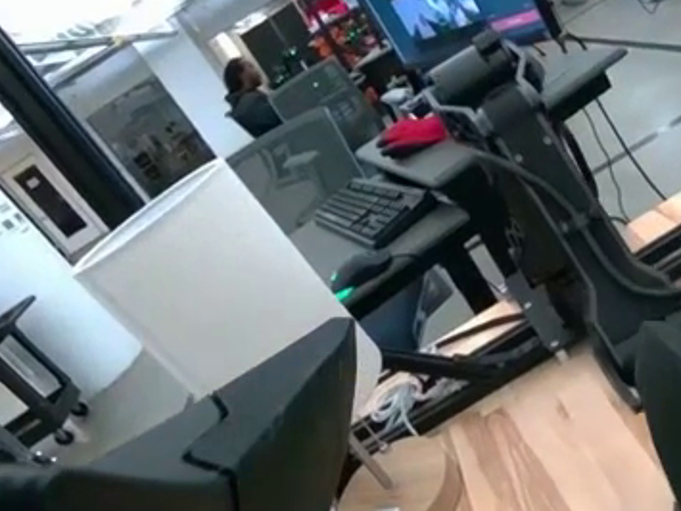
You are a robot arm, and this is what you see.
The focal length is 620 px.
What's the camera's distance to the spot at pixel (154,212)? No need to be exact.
2 feet
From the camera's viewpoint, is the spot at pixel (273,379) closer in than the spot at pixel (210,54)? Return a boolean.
True
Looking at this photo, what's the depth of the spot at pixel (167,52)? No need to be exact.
16 feet
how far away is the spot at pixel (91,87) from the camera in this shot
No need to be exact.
17 feet
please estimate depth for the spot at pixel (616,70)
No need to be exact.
13 feet
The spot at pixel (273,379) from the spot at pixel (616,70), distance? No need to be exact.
15 feet
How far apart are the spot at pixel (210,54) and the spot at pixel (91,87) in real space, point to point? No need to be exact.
3 feet
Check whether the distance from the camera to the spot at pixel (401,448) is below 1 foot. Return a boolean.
False
